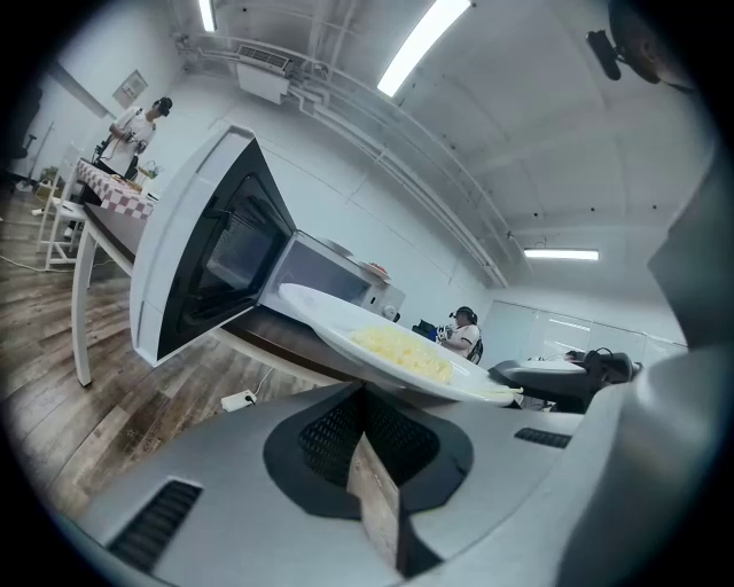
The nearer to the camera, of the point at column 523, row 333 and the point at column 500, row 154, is the point at column 500, row 154.
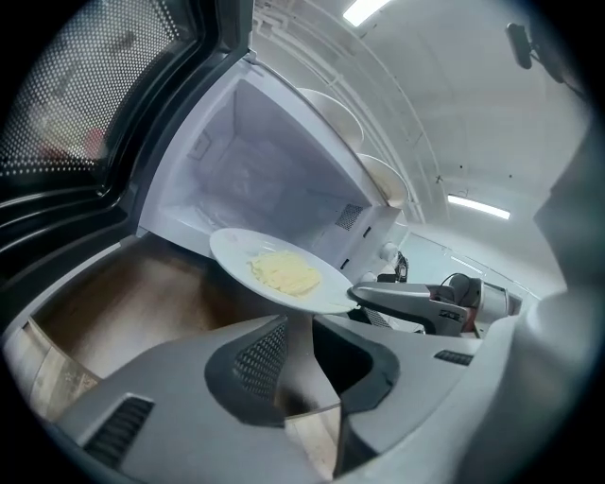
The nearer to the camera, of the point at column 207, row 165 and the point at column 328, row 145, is the point at column 328, row 145.
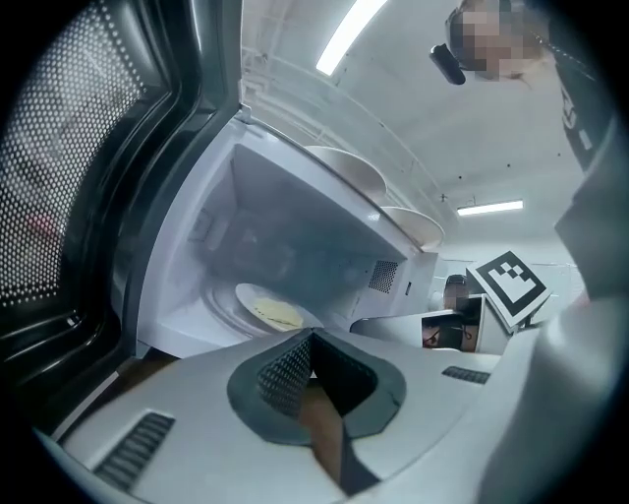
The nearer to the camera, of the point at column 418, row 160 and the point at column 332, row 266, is the point at column 332, row 266.
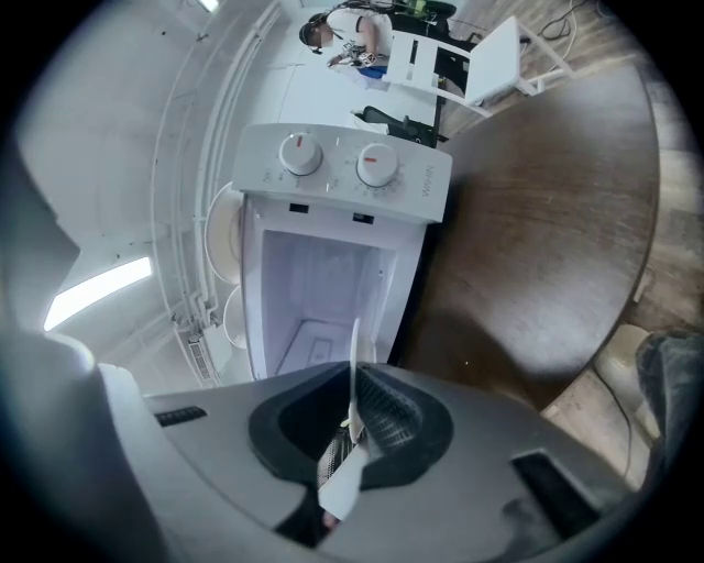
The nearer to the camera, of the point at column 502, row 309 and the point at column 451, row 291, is the point at column 502, row 309.
